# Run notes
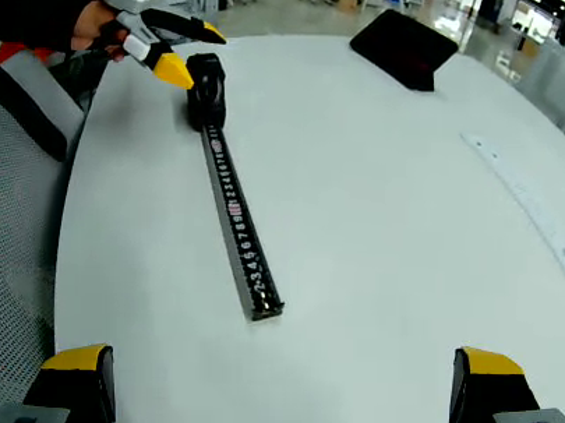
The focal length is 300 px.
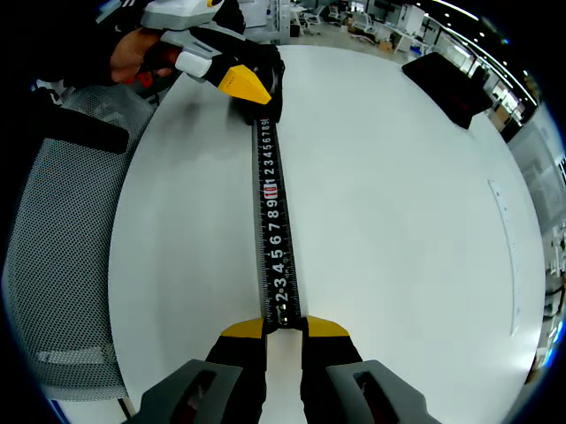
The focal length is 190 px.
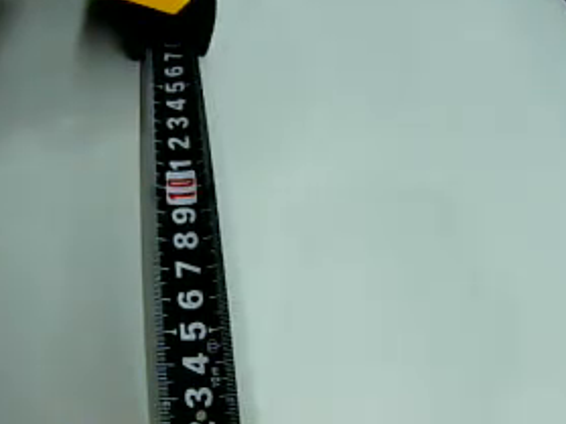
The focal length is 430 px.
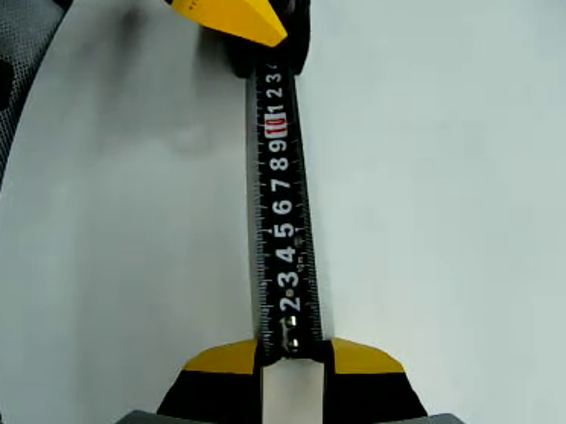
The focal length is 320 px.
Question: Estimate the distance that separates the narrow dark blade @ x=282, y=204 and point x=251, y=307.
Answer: 50 mm

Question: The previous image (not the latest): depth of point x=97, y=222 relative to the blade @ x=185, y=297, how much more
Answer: 29 mm

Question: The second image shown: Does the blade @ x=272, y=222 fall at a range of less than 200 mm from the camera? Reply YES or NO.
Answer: YES

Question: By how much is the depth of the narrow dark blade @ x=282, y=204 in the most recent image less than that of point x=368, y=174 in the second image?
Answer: 42 mm

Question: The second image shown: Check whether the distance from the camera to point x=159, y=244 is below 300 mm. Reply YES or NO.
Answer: YES

